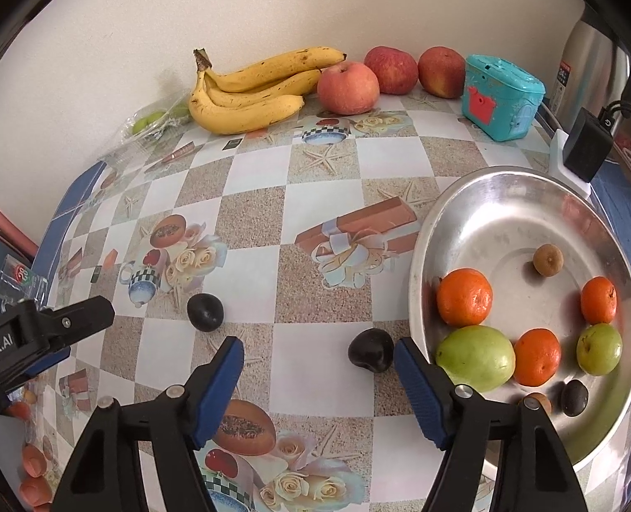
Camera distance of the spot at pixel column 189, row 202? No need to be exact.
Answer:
Maybe 10 inches.
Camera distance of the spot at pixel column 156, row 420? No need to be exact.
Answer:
Maybe 2 inches.
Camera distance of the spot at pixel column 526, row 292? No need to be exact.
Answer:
Maybe 6 inches.
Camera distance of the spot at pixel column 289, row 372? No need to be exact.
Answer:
Maybe 6 inches.
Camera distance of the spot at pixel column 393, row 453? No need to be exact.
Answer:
Maybe 4 inches.
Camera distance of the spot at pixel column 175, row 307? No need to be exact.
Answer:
Maybe 8 inches.
